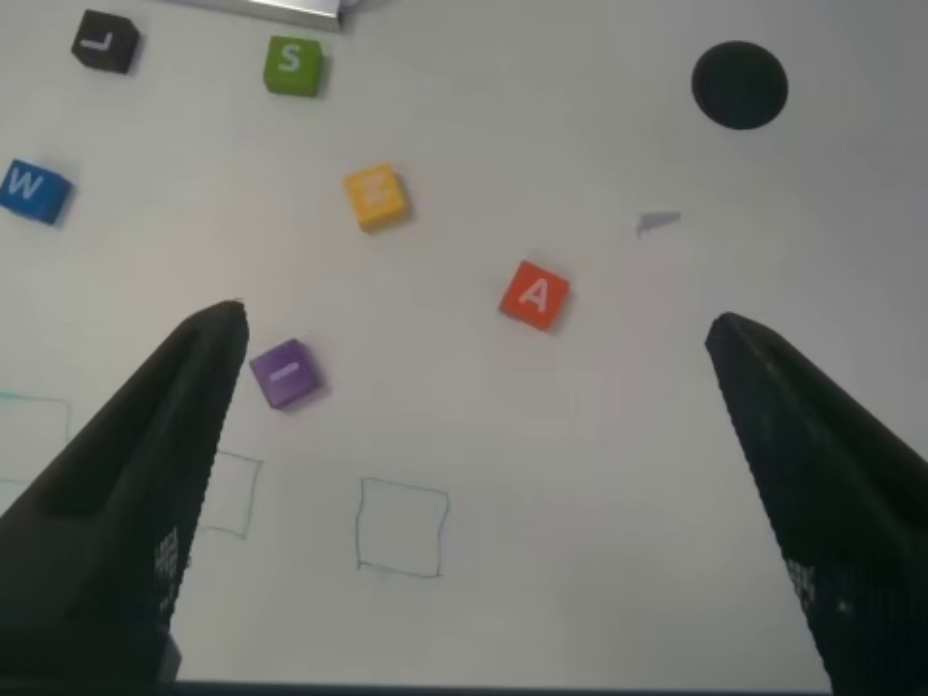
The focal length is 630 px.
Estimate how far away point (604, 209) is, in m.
0.38
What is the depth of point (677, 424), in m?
0.36
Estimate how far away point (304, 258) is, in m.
0.38
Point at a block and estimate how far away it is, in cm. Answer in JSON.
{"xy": [534, 294], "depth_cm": 35.5}
